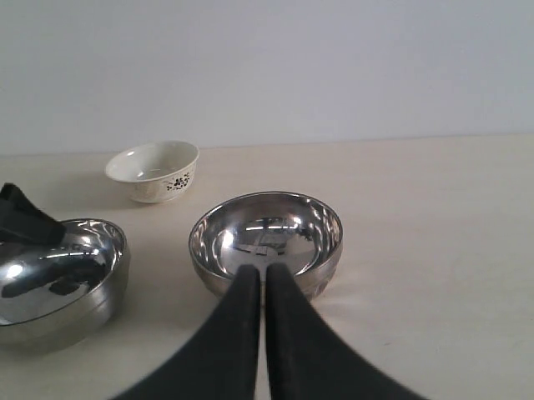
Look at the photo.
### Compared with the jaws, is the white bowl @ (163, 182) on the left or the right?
Left.

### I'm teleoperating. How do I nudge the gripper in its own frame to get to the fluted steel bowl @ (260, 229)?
0.2 centimeters to the left, 11.5 centimeters down, 26.8 centimeters forward.

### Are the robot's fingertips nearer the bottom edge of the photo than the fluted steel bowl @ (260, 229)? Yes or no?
Yes.

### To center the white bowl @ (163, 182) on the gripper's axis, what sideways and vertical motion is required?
12.5 centimeters to the left, 11.1 centimeters down.

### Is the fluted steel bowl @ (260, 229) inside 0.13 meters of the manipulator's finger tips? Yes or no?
No.

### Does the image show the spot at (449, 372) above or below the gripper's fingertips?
Below.

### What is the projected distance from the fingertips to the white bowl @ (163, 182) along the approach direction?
39.3 centimeters.

